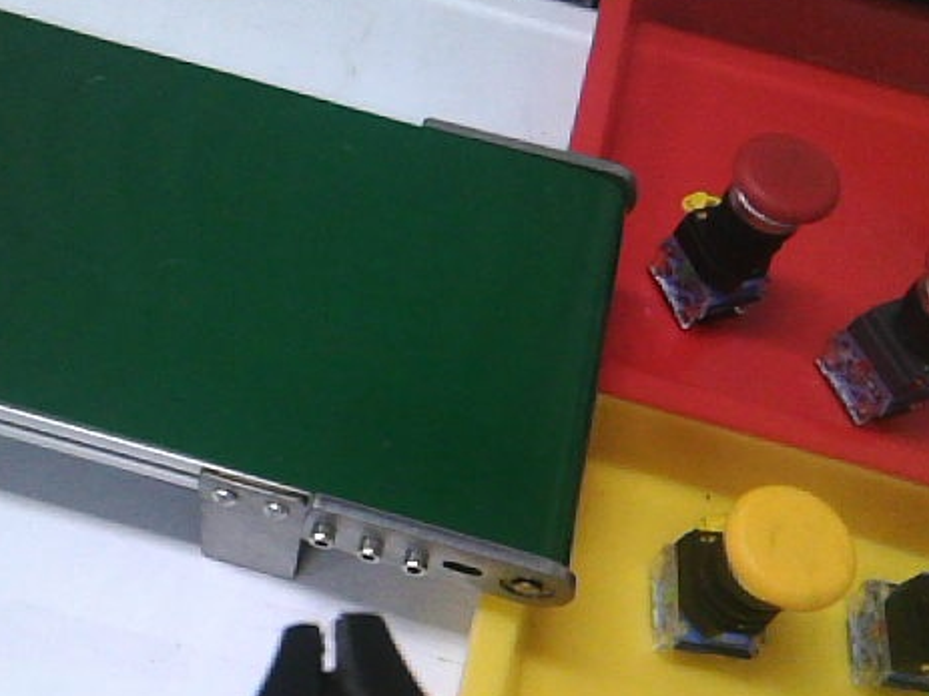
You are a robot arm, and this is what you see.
1. Because of the red tray at 713,59, which side of the frame is the risky lane, left or right?
(A) left
(B) right
(B)
2. Pulling the yellow button at 787,546 to centre it in the picture: is the trailing edge its left or right side?
(A) right
(B) left
(A)
